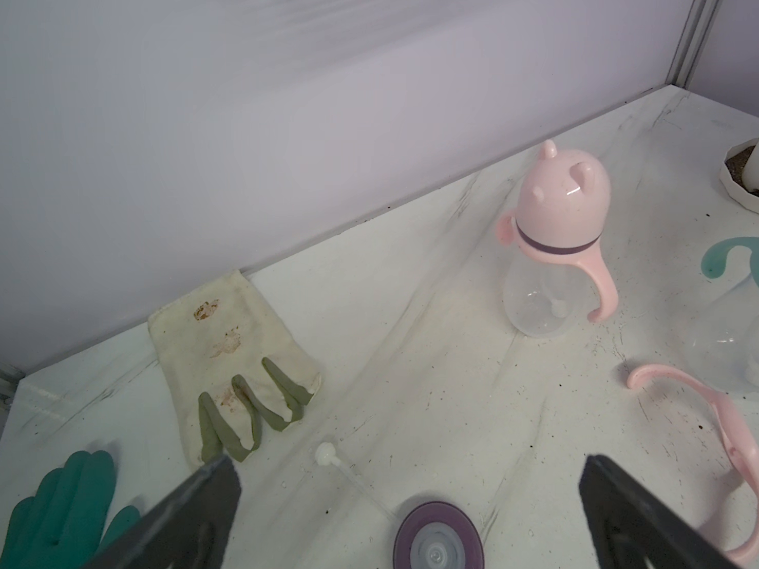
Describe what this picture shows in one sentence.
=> A robot gripper's view of a white marbled tabletop with baby bottle parts, a pink animal-shaped bottle, a beige fabric item and a green glove-like item on it.
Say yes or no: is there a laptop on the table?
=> No, there isn't one.
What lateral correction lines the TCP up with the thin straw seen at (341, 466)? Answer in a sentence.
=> Measured left/right from the fingertips, the thin straw seen at (341, 466) sits 6.8 centimetres left.
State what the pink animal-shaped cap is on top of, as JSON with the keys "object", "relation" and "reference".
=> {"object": "pink animal-shaped cap", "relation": "on", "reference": "clear bottle"}
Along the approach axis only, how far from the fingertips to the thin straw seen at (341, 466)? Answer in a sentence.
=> To be level with the thin straw seen at (341, 466), the gripper must still advance 15.1 centimetres.
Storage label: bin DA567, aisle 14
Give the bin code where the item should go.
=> DA567
